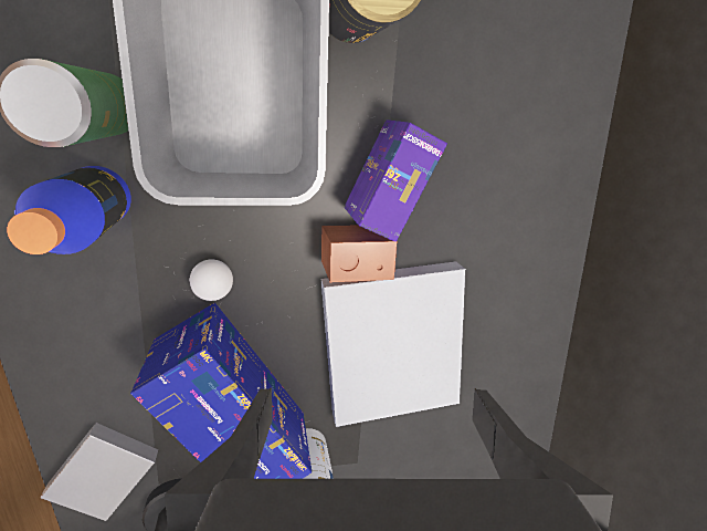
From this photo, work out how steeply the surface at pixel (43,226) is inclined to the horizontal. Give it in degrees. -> 1
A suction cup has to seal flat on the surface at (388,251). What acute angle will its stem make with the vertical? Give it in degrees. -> 0
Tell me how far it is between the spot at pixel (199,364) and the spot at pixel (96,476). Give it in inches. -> 9.7
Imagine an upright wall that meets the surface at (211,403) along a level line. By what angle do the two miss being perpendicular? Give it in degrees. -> 0
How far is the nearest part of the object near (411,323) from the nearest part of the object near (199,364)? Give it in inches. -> 1.5
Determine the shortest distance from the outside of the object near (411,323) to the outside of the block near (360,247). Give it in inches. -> 0.6
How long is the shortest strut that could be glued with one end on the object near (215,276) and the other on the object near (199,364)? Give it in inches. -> 0.5
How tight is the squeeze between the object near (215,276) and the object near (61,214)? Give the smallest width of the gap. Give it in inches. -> 3.2
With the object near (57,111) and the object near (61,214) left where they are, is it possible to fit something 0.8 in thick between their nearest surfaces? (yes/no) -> Yes
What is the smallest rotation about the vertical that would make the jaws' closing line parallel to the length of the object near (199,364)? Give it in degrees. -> 61
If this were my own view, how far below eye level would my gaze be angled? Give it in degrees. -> 66
